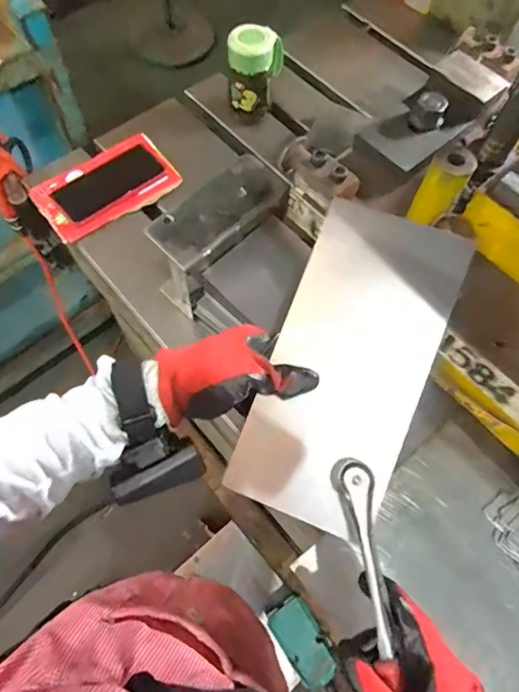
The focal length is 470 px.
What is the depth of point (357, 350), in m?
0.374
